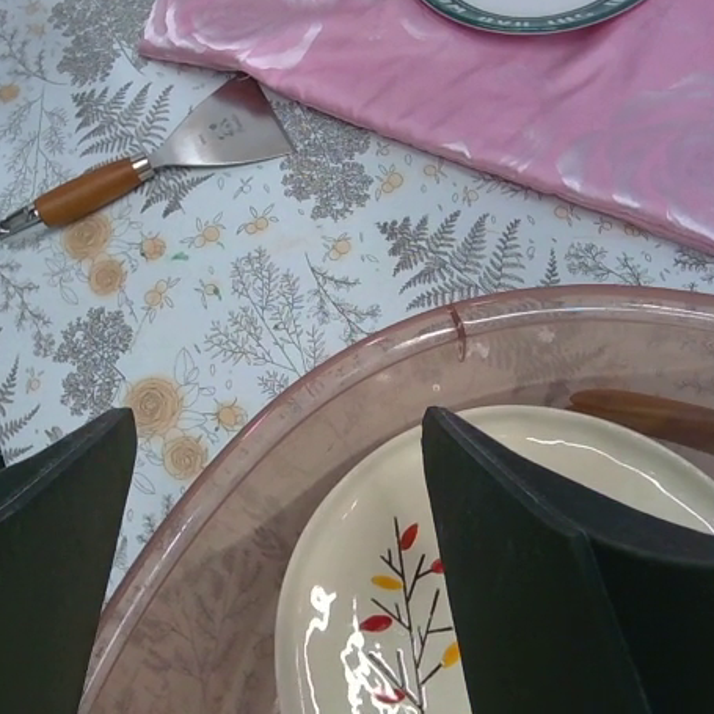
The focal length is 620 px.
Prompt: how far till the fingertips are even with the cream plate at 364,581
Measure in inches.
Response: 0.5 in

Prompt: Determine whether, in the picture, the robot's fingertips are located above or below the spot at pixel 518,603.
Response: above

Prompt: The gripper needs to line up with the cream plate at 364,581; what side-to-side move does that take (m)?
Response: 0.038 m right

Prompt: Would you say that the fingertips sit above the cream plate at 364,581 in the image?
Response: yes

